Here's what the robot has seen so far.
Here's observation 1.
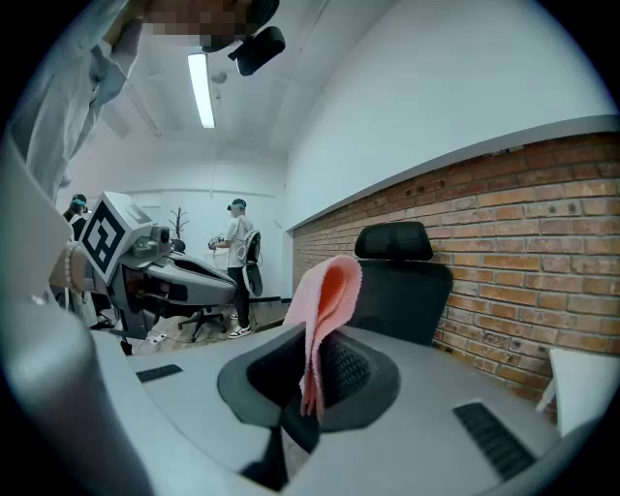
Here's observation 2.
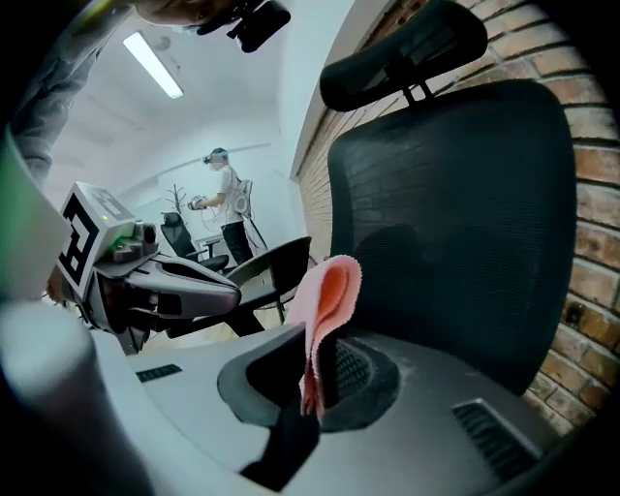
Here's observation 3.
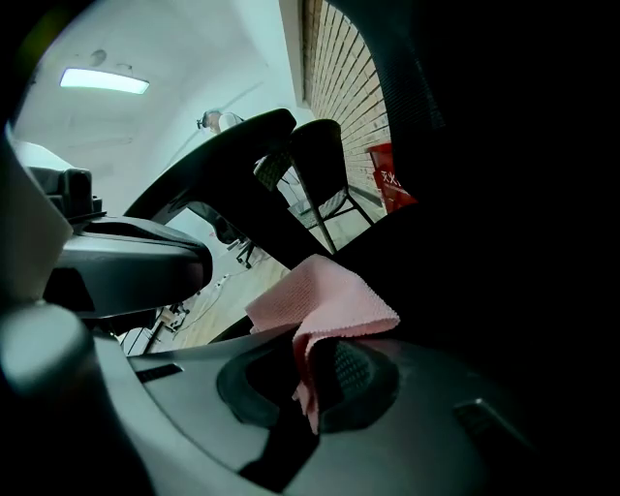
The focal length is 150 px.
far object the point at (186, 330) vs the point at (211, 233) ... point at (211, 233)
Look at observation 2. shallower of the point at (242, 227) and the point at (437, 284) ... point at (437, 284)
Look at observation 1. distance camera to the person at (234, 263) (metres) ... 1.68
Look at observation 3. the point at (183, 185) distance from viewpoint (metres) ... 0.11
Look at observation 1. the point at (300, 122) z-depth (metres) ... 2.00
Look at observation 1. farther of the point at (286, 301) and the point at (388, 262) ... point at (286, 301)
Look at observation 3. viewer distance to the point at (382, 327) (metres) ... 0.08
